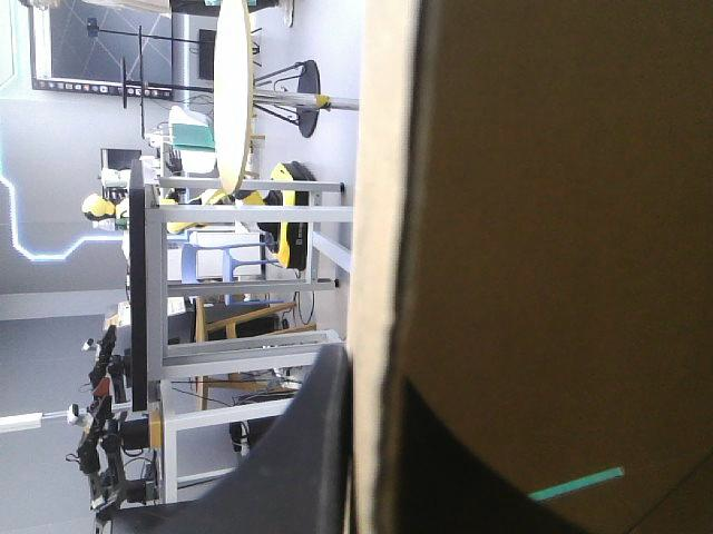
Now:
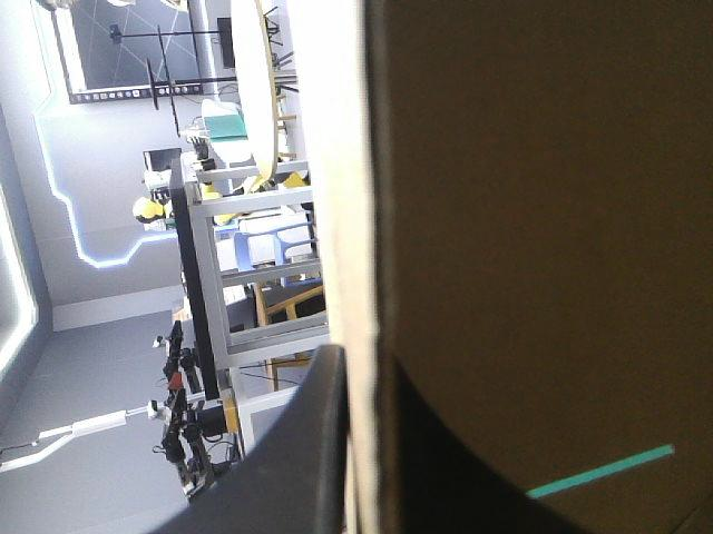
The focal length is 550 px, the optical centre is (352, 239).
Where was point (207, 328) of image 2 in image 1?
[145, 336]
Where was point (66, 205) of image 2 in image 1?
[9, 191]
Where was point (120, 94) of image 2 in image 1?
[87, 87]
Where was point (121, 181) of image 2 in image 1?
[73, 175]
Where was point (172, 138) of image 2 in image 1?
[134, 139]
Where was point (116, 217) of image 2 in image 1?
[61, 211]
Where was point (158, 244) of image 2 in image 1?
[101, 244]
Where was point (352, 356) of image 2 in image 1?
moved
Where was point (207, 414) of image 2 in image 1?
[131, 426]
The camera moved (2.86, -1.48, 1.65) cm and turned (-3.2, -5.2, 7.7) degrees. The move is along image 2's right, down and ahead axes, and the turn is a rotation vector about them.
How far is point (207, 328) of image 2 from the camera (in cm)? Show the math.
In image 1: (145, 336)
Lens distortion: small
Without the rotation = (145, 336) rotated by (3.2, 5.2, -7.7) degrees = (214, 325)
Shift in x = 214 − 207 = 7 px, too small to triangulate
Depth ≈ 246.8 cm
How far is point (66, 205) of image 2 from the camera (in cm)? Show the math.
In image 1: (9, 191)
Lens distortion: small
Without the rotation = (9, 191) rotated by (3.2, 5.2, -7.7) degrees = (68, 204)
Shift in x = 68 − 66 = 2 px, too small to triangulate
Depth ≈ 587.7 cm
